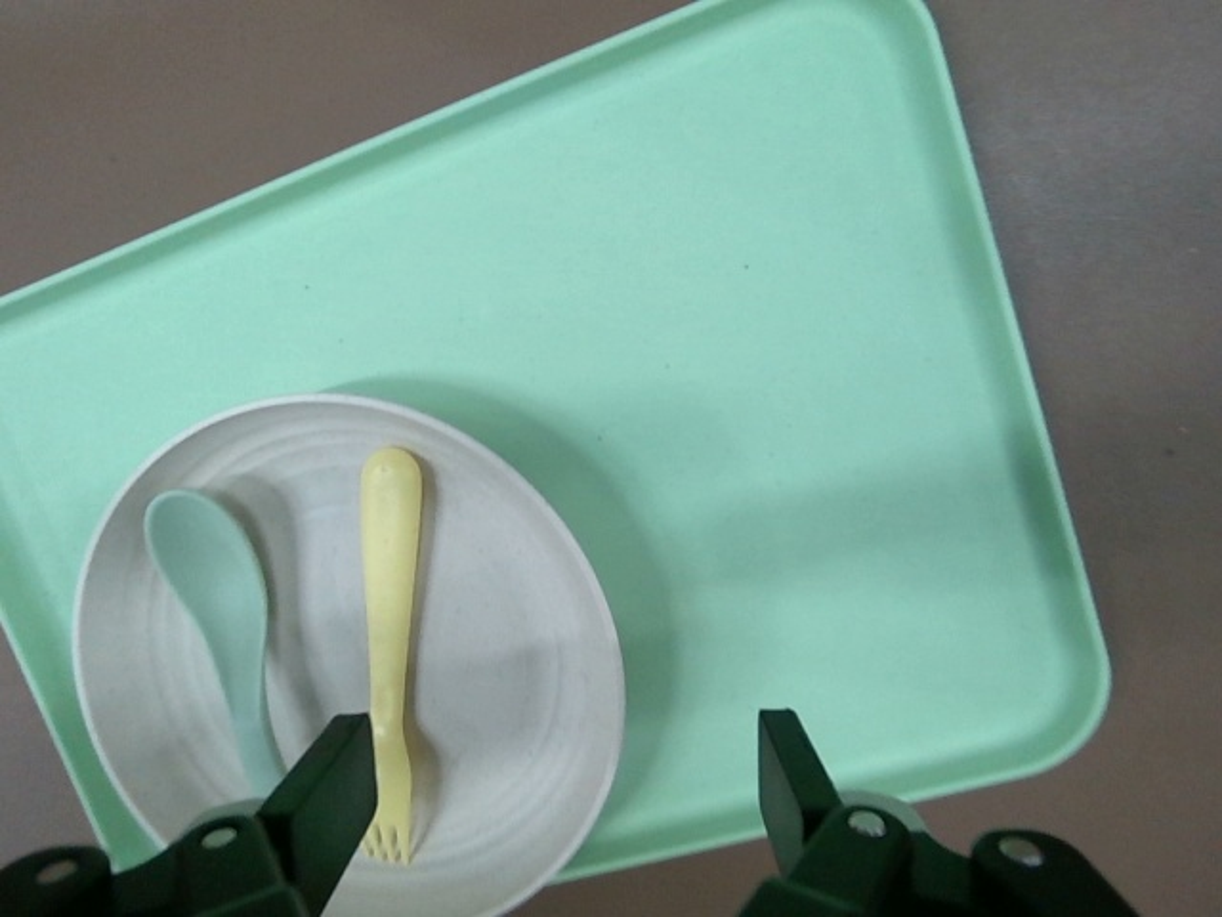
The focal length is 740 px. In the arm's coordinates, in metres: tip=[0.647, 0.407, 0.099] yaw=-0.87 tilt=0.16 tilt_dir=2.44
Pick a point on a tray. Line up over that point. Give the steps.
Tray: at (684, 266)
Where the gripper would land: (625, 590)
Offset right in the image ≈ 0.020 m
Offset up in the image ≈ 0.111 m
Image right, in the arm's axes = (cos(yaw), sin(yaw)) = (cos(-0.87), sin(-0.87)) = (0.645, -0.764)
Image up, in the arm's axes = (-sin(yaw), cos(yaw)) = (0.764, 0.645)
Move = offset right × image right + offset up × image up = 0.020 × (0.645, -0.764) + 0.111 × (0.764, 0.645) = (0.098, 0.056) m
Target = tip + move = (0.647, 0.407) + (0.098, 0.056) = (0.745, 0.463) m
Distance to move = √(0.098² + 0.056²) = 0.113 m
Lined up before the move (within 0.02 m)? 0.113 ≥ 0.02, so no
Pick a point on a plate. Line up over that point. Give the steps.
Plate: at (520, 667)
Where the gripper would land: (625, 590)
Offset right in the image ≈ -0.038 m
Offset up in the image ≈ -0.029 m
Image right, in the arm's axes = (cos(yaw), sin(yaw)) = (cos(-0.87), sin(-0.87)) = (0.645, -0.764)
Image up, in the arm's axes = (-sin(yaw), cos(yaw)) = (0.764, 0.645)
Move = offset right × image right + offset up × image up = -0.038 × (0.645, -0.764) + (-0.029) × (0.764, 0.645) = (-0.047, 0.010) m
Target = tip + move = (0.647, 0.407) + (-0.047, 0.010) = (0.600, 0.417) m
Distance to move = √((-0.047)² + 0.010²) = 0.048 m
Lined up before the move (within 0.02 m)? 0.048 ≥ 0.02, so no
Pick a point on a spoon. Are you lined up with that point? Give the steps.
Spoon: at (201, 549)
Where the gripper would land: (625, 590)
Offset right in the image ≈ -0.148 m
Offset up in the image ≈ 0.017 m
Image right, in the arm's axes = (cos(yaw), sin(yaw)) = (cos(-0.87), sin(-0.87)) = (0.645, -0.764)
Image up, in the arm's axes = (-sin(yaw), cos(yaw)) = (0.764, 0.645)
Move = offset right × image right + offset up × image up = -0.148 × (0.645, -0.764) + 0.017 × (0.764, 0.645) = (-0.082, 0.124) m
Target = tip + move = (0.647, 0.407) + (-0.082, 0.124) = (0.565, 0.531) m
Distance to move = √((-0.082)² + 0.124²) = 0.149 m
Lined up (within 0.02 m)? 0.149 ≥ 0.02, so no
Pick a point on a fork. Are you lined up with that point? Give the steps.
Fork: at (392, 488)
Where the gripper would land: (625, 590)
Offset right in the image ≈ -0.078 m
Offset up in the image ≈ 0.038 m
Image right, in the arm's axes = (cos(yaw), sin(yaw)) = (cos(-0.87), sin(-0.87)) = (0.645, -0.764)
Image up, in the arm's axes = (-sin(yaw), cos(yaw)) = (0.764, 0.645)
Move = offset right × image right + offset up × image up = -0.078 × (0.645, -0.764) + 0.038 × (0.764, 0.645) = (-0.021, 0.084) m
Target = tip + move = (0.647, 0.407) + (-0.021, 0.084) = (0.626, 0.491) m
Distance to move = √((-0.021)² + 0.084²) = 0.087 m
Lined up (within 0.02 m)? 0.087 ≥ 0.02, so no
